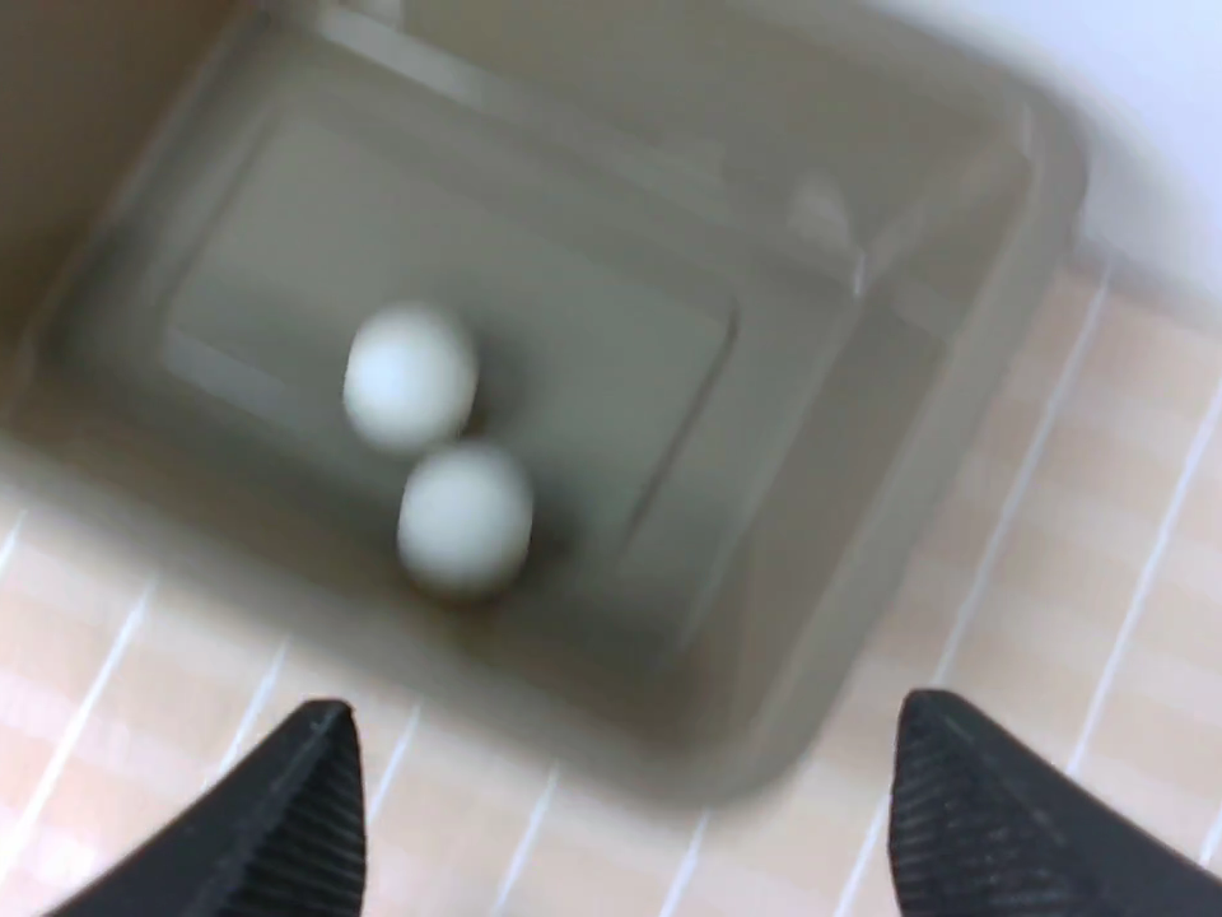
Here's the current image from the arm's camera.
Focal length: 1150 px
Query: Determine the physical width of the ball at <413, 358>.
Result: 3.8 cm
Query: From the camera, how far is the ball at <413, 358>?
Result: 33.8 cm
